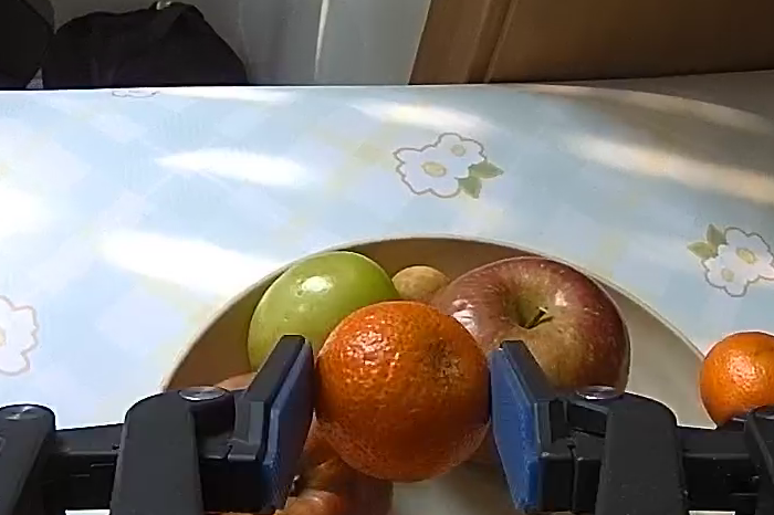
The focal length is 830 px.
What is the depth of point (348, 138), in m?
0.354
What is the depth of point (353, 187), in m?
0.333
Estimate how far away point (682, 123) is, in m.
0.412
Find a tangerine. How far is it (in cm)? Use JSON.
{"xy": [403, 403], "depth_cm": 14.0}
